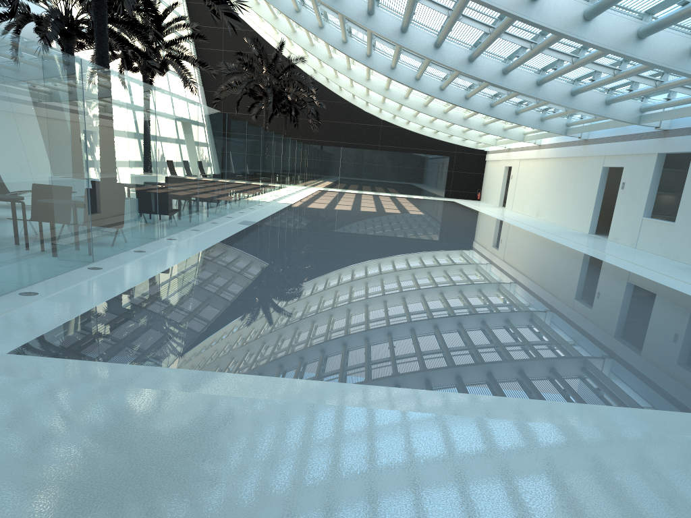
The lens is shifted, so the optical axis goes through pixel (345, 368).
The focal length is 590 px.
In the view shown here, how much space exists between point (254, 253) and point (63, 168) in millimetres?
3865

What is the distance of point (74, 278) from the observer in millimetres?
7409

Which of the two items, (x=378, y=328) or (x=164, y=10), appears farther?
(x=164, y=10)

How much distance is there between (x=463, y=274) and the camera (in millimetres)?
10435

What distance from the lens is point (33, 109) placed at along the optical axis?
6.64 m

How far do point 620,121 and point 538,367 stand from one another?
13.5 m

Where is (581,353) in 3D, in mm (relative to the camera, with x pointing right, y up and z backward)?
(2483, 155, -6195)

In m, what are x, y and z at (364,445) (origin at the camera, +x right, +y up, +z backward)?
(0.12, -0.48, -3.65)

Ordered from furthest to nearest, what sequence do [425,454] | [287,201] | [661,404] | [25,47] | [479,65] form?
[287,201], [479,65], [25,47], [661,404], [425,454]

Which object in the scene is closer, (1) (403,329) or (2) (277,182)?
(1) (403,329)

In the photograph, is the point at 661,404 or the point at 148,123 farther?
the point at 148,123

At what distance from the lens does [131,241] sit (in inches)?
388

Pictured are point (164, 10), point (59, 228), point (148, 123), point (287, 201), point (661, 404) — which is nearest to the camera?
point (661, 404)

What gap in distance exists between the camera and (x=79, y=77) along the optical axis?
25.0ft

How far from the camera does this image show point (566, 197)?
23441 mm

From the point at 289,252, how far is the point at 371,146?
31.0 meters

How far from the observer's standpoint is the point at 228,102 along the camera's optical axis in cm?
3881

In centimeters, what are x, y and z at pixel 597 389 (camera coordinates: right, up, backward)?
(221, -18, -515)

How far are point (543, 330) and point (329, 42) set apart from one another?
17921 mm

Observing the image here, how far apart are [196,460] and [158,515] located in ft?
1.83

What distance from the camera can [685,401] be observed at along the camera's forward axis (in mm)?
5038

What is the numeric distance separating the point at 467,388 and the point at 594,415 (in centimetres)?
99

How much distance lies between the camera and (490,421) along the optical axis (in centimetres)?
416
